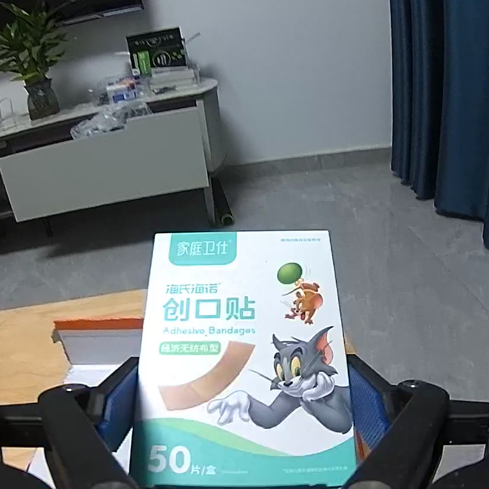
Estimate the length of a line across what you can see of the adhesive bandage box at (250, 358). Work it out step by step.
True span ≈ 6.2 cm
Edges: (140, 359), (345, 358)
Apparent span = √((345 − 140)² + (359 − 358)²) = 205 px
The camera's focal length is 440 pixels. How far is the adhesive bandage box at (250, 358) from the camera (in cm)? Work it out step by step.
Depth = focal length × true span ÷ apparent span = 440 × 6.2 ÷ 205 = 13.3 cm
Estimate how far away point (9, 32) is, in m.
1.125
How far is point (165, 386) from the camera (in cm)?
12.4
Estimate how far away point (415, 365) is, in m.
0.826
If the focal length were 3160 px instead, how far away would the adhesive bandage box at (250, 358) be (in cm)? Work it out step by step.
Depth = focal length × true span ÷ apparent span = 3160 × 6.2 ÷ 205 = 95.6 cm
